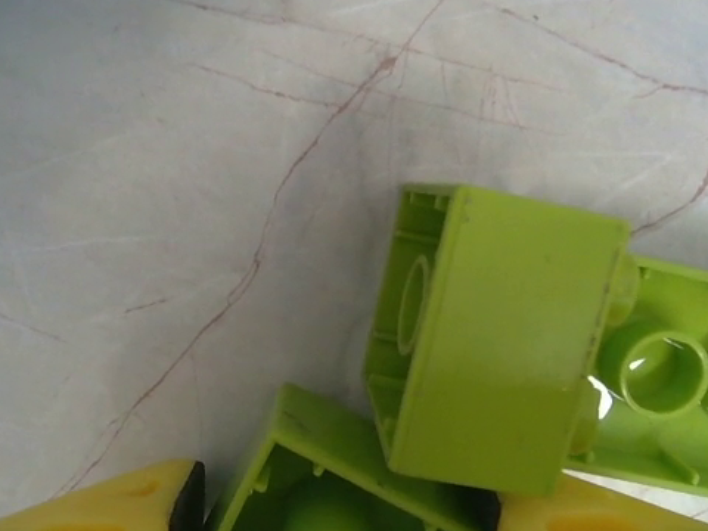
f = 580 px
> Depth estimate for the spot at 224,221, please.
[A] 88 millimeters
[B] 128 millimeters
[A] 88 millimeters
> Depth estimate for the long lime brick at 692,385, please.
[A] 85 millimeters
[B] 160 millimeters
[A] 85 millimeters
> Depth estimate for the pale veined table at 154,134, please.
[A] 85 millimeters
[B] 171 millimeters
[A] 85 millimeters
> Depth estimate for the spot at 397,376, please.
[A] 85 millimeters
[B] 51 millimeters
[A] 85 millimeters
> Depth estimate for the spot at 87,207, please.
[A] 49 millimeters
[B] 86 millimeters
[C] 28 millimeters
[B] 86 millimeters
